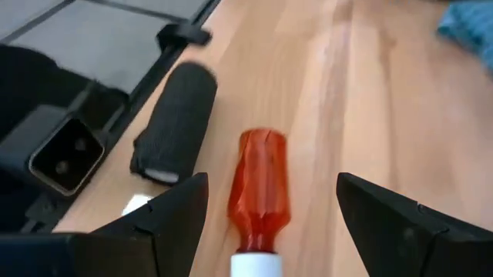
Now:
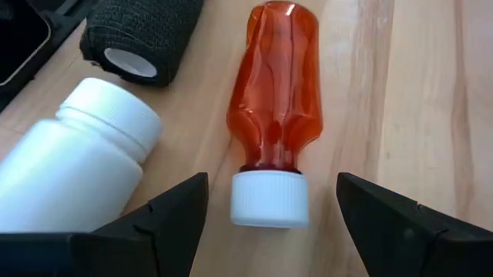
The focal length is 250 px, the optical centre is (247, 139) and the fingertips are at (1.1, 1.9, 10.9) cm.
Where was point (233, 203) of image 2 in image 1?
[232, 276]
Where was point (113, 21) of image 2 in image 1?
[153, 153]
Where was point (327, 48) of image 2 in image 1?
[296, 149]
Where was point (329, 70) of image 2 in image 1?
[297, 164]
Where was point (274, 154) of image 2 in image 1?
[258, 241]
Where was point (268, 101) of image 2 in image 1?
[252, 204]
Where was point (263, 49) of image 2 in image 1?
[249, 167]
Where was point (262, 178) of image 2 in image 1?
[251, 258]
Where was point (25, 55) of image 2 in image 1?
[87, 168]
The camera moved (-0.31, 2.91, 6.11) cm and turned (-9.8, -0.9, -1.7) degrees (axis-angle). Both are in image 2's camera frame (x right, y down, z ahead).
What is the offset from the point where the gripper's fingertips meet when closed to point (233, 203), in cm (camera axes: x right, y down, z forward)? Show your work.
In image 1: (232, 276)
Lens distortion: small
Corrected for the turn = (232, 276) rotated by (9.8, 0.9, 1.7) degrees = (234, 224)
Disparity in y = 224 - 203 = 21 px
Pixels from centre = 224 - 139 = 85 px
Depth = (focal length * move down - pixels from centre * move ahead) / disparity = (250 * 2.91 - 85 * 6.11) / 21 = (727.5 - 519.35) / 21 = 208.15 / 21 = 9.9 cm
Right of the camera = (x - centre x) * depth / focal length = (233 - 247) * 9.9 / 250 = -0.6 cm
Down from the camera = (y - centre y) * depth / focal length = (203 - 139) * 9.9 / 250 = 2.5 cm
Offset = (right, down, depth) - fingertips = (-0.6, 2.5, 9.9) - (1.1, 1.9, 10.9) = (-1.7, 0.6, -1.0) cm
Between the fingers? yes
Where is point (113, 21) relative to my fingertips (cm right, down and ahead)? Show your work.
In image 1: (153, 153)
Lens distortion: small
Corrected for the turn = (153, 153) rotated by (9.8, 0.9, 1.7) degrees = (157, 107)
Disparity in y = 107 - 21 = 86 px
Pixels from centre = 107 - 139 = -32 px
Depth = (focal length * move down - pixels from centre * move ahead) / disparity = (250 * 2.91 - (-32) * 6.11) / 86 = (727.5 - (-195.52)) / 86 = 923.02 / 86 = 10.7 cm
Right of the camera = (x - centre x) * depth / focal length = (113 - 247) * 10.7 / 250 = -5.7 cm
Down from the camera = (y - centre y) * depth / focal length = (21 - 139) * 10.7 / 250 = -5.1 cm
Offset = (right, down, depth) - fingertips = (-5.7, -5.1, 10.7) - (1.1, 1.9, 10.9) = (-6.8, -7.0, -0.2) cm
Between the fingers? no
